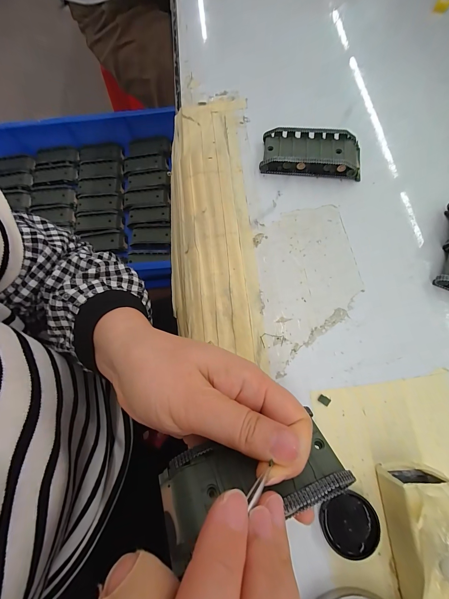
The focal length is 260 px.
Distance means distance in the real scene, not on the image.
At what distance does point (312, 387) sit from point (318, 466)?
0.210 feet

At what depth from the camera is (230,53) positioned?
1.655 ft

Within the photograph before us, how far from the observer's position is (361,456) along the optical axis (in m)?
0.182

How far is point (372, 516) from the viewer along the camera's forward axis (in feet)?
0.543

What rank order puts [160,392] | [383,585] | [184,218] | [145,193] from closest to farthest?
[160,392]
[383,585]
[184,218]
[145,193]

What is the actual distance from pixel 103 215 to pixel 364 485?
57.7 centimetres

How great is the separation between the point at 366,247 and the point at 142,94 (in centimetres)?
86.8

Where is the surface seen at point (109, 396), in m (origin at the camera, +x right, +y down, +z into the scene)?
(-0.145, 0.123, 0.324)

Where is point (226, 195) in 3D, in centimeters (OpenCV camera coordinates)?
(0.2, -10.1, 24.9)

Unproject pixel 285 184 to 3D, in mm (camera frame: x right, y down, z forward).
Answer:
(61, -116, 258)

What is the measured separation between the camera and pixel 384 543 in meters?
0.167

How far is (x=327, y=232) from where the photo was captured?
23.8 cm

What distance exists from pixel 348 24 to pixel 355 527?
733mm

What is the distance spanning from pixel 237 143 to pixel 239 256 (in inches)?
5.43

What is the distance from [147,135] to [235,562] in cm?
68.4

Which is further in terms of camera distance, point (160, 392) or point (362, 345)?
point (362, 345)

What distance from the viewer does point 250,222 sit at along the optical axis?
24.5cm

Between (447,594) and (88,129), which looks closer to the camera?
(447,594)

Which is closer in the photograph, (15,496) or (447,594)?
(447,594)

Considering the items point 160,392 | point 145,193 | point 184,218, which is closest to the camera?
point 160,392

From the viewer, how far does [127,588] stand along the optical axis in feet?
0.235

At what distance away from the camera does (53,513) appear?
0.600ft

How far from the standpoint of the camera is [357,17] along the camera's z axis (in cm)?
46.1
